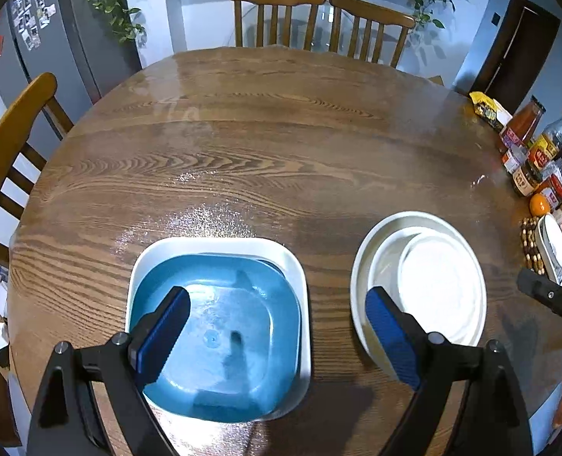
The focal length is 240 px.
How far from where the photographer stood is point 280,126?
304 mm

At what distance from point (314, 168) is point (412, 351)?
0.771 feet

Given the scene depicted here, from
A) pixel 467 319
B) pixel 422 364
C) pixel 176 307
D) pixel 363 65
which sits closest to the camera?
pixel 422 364

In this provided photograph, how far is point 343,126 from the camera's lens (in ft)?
1.034

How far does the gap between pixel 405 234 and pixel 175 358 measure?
8.39 inches

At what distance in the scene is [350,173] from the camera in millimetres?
272

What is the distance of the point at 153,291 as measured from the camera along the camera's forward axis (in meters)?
0.170

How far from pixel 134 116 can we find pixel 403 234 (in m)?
0.421

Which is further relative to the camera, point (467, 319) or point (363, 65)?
point (363, 65)

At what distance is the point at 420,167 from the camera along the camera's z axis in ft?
0.959

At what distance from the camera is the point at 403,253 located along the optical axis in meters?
0.152

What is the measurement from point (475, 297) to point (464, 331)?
0.108 ft

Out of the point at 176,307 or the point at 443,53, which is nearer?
the point at 176,307

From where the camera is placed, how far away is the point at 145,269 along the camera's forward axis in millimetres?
178

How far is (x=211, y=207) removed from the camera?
0.238 m

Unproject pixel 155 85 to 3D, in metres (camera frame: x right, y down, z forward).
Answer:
(-0.252, -0.284, 0.360)

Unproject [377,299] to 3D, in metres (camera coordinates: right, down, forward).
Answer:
(0.046, 0.034, 0.102)

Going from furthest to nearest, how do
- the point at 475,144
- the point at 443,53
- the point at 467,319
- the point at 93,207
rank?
the point at 443,53 → the point at 475,144 → the point at 93,207 → the point at 467,319

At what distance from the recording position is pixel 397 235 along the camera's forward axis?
173mm

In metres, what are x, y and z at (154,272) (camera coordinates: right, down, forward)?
(-0.101, 0.036, 0.168)

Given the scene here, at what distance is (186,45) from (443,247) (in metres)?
1.578

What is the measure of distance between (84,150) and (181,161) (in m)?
0.207

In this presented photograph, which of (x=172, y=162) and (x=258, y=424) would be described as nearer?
(x=258, y=424)
